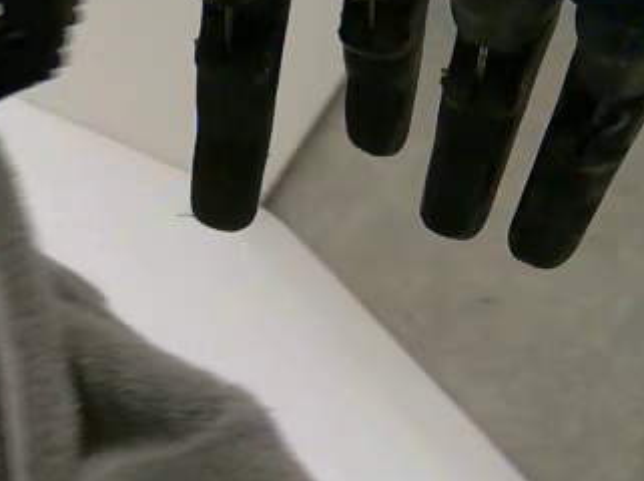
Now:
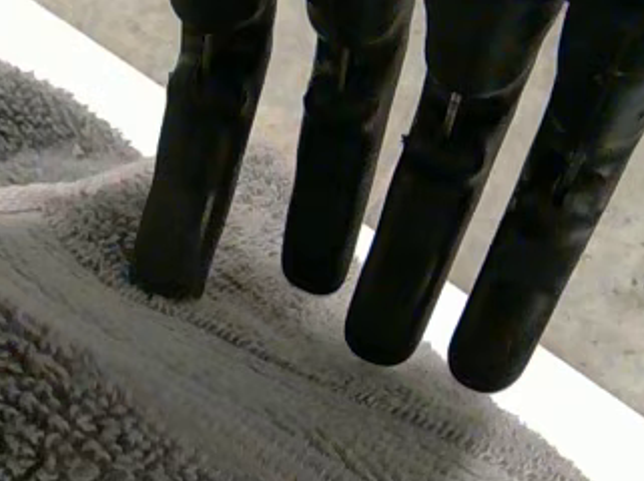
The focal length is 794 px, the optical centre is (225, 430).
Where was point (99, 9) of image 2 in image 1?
[382, 293]
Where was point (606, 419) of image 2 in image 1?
out of view
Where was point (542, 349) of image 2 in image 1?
out of view
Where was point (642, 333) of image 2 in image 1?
out of view
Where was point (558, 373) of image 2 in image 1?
out of view
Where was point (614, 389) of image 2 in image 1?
out of view
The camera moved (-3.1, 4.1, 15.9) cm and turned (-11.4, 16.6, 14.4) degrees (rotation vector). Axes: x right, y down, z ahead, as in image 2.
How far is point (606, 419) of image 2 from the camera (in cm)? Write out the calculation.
Same point in image 1: out of view, so can't triangulate
Estimated depth: about 53.7 cm
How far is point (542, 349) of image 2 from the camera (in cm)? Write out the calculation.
Same point in image 1: out of view, so can't triangulate
Estimated depth: about 59.1 cm
